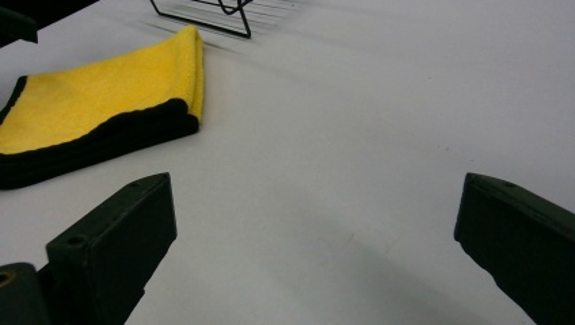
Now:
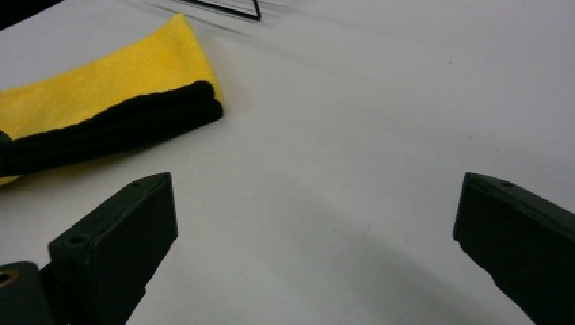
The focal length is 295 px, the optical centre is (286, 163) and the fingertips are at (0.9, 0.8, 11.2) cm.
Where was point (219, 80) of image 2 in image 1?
[207, 94]
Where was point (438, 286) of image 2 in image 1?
[424, 290]
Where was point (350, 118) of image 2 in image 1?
[334, 131]
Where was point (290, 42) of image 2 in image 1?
[278, 59]
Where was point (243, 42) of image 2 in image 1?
[233, 59]
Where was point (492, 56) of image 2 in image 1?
[471, 71]
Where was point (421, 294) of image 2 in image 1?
[407, 298]
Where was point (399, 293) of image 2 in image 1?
[386, 297]
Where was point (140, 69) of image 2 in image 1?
[142, 73]
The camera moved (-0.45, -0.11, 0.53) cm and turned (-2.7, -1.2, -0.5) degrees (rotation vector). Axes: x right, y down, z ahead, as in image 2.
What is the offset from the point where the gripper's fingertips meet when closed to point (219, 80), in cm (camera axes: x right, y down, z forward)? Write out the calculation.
Match in image 1: (207, 94)
Lens distortion: small
With the camera's turn undone = (207, 94) rotated by (2.7, 1.2, 0.5) degrees = (213, 79)
Parallax in x = 213 - 219 = -6 px, too small to triangulate
Depth by eye ≈ 25.6 cm
Right of the camera = (x - centre x) · depth / focal length = (219 - 286) · 25.6 / 295 = -5.8 cm
Down from the camera = (y - centre y) · depth / focal length = (80 - 163) · 25.6 / 295 = -7.2 cm
From the fingertips = (right, down, depth) - fingertips = (-5.8, -7.2, 25.6) - (0.9, 0.8, 11.2) = (-6.7, -8.0, 14.4) cm
Would closing now pinch that exact spot? no
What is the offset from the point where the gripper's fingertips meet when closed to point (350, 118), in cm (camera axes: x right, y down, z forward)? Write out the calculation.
Match in image 1: (334, 131)
Lens distortion: small
With the camera's turn undone = (334, 131) rotated by (2.7, 1.2, 0.5) degrees = (341, 117)
Parallax in x = 341 - 350 = -9 px, too small to triangulate
Depth by eye ≈ 19.8 cm
Right of the camera = (x - centre x) · depth / focal length = (350 - 286) · 19.8 / 295 = 4.3 cm
Down from the camera = (y - centre y) · depth / focal length = (118 - 163) · 19.8 / 295 = -3.0 cm
From the fingertips = (right, down, depth) - fingertips = (4.3, -3.0, 19.8) - (0.9, 0.8, 11.2) = (3.4, -3.8, 8.6) cm
Would closing now pinch that exact spot? no
